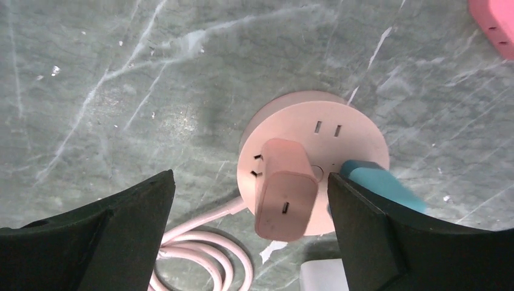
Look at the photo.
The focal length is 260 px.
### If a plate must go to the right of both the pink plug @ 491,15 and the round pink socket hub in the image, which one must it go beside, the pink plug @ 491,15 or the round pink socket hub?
The pink plug

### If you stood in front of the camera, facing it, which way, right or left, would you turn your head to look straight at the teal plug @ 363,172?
Left

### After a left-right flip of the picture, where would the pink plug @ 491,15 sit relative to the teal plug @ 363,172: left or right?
Left

